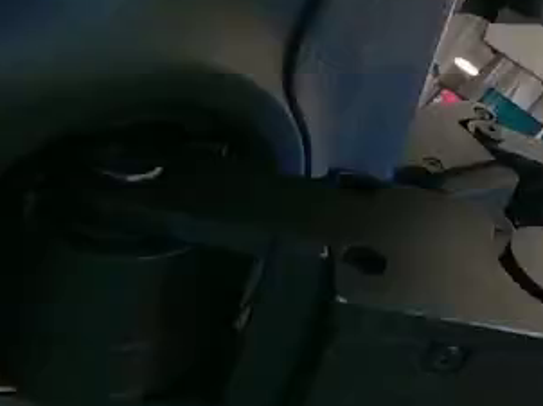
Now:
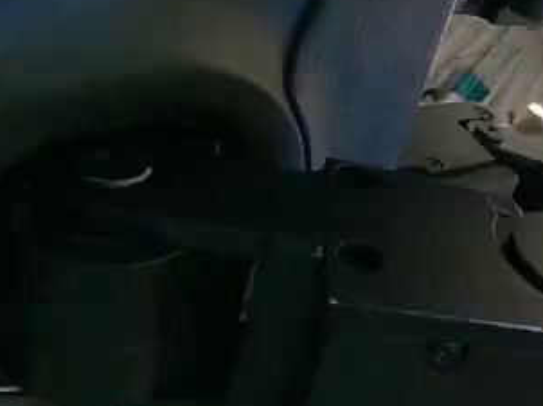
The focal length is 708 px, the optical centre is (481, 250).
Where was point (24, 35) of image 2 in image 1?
on the gripper
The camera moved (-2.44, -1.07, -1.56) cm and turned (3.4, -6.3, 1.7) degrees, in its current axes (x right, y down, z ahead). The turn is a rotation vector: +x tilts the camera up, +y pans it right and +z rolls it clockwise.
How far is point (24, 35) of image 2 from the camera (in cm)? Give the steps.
Same point in image 1: it moves with the camera, so can't triangulate
Estimated depth ≈ 5.0 cm
